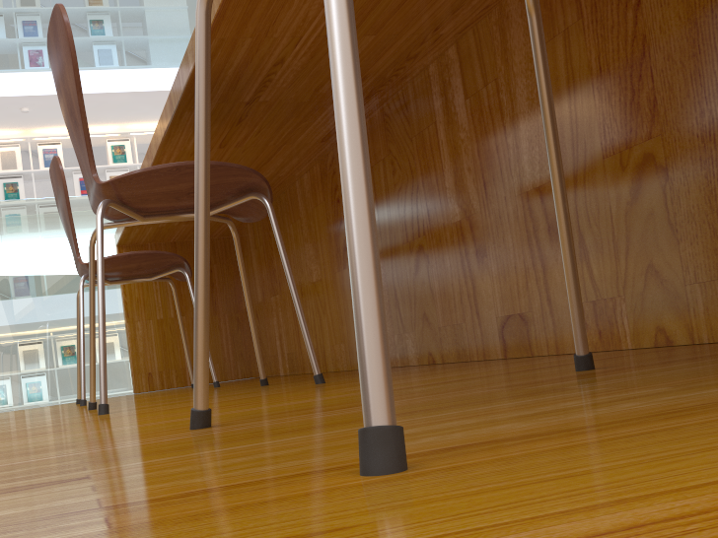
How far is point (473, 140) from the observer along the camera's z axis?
1532 mm

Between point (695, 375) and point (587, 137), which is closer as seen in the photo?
point (695, 375)

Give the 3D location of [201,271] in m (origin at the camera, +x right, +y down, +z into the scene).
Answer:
(-0.12, 0.00, 0.68)

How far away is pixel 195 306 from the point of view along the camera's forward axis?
0.69m

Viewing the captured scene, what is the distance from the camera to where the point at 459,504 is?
233mm

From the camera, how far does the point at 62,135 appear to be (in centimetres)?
895

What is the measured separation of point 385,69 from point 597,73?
1.75ft

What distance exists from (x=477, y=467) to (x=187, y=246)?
122 inches

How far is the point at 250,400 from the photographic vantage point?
1137 millimetres

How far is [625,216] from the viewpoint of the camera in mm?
1170

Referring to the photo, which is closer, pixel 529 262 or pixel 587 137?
pixel 587 137

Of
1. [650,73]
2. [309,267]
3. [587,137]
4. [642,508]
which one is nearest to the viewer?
[642,508]

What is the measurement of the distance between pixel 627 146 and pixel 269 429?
2.44ft

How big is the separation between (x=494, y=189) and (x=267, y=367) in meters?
1.76

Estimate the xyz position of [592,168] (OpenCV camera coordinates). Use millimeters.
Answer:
(319, -138, 1227)

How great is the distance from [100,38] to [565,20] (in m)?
7.75

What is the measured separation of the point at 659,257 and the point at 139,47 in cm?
797

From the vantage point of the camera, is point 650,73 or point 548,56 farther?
point 548,56

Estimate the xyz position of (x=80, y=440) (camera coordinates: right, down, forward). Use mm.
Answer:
(-239, 147, 731)

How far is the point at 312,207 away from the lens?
242 cm

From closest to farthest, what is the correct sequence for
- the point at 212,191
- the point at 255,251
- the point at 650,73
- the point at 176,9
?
the point at 650,73 → the point at 212,191 → the point at 255,251 → the point at 176,9

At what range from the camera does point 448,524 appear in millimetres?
208

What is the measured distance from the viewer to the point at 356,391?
3.25 feet
